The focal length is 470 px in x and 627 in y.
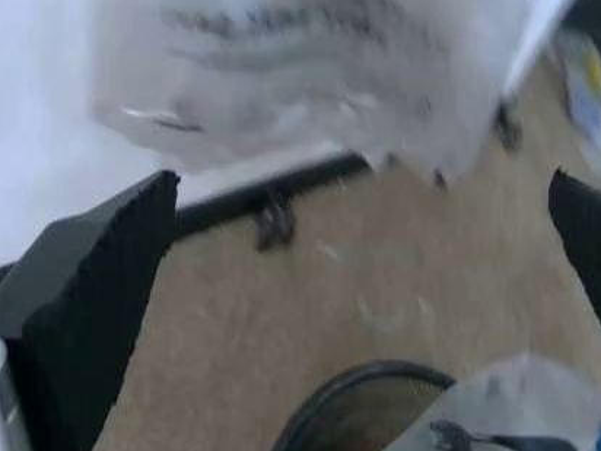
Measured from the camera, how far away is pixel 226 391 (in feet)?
1.860

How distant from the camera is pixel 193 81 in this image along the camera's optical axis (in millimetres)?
377

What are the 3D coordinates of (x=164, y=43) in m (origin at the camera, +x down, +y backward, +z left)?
(-0.099, -0.345, 0.098)

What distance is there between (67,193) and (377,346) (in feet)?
1.290

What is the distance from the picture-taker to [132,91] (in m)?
0.361

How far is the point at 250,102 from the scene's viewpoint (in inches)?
16.67

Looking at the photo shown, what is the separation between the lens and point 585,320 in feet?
2.389

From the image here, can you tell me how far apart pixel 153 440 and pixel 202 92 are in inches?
11.83

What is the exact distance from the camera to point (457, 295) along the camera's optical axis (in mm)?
686

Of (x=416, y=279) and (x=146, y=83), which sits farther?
(x=416, y=279)

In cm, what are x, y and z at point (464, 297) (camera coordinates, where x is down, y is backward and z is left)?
(7.8, -69.0, -24.2)

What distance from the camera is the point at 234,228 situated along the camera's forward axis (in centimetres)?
64.2

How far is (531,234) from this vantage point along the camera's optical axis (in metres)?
0.766

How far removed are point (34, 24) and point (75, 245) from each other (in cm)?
32.9

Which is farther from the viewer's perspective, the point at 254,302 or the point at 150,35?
the point at 254,302

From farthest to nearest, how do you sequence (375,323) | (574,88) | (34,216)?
(574,88), (375,323), (34,216)

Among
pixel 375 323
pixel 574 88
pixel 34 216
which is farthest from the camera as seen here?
pixel 574 88

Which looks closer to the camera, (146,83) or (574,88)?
(146,83)

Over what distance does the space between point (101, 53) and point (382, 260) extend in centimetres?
44.9

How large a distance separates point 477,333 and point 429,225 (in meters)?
0.136

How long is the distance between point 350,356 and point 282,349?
91mm

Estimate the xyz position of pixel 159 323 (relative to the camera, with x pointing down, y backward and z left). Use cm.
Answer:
(8.5, -57.5, 16.3)

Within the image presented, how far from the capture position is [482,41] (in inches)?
15.61
